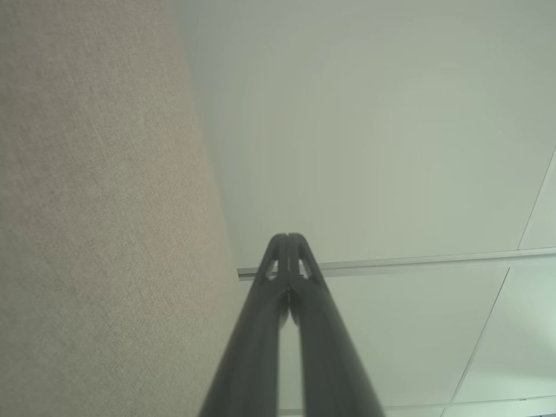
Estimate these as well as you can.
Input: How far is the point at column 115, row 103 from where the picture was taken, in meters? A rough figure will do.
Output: About 0.21 m
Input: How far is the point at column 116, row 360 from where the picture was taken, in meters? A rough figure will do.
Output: About 0.19 m
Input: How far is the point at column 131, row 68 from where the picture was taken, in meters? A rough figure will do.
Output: About 0.24 m
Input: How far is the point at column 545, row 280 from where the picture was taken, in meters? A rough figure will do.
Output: About 0.69 m
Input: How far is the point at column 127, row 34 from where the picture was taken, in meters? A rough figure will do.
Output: About 0.24 m
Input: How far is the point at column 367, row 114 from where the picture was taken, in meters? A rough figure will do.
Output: About 0.57 m
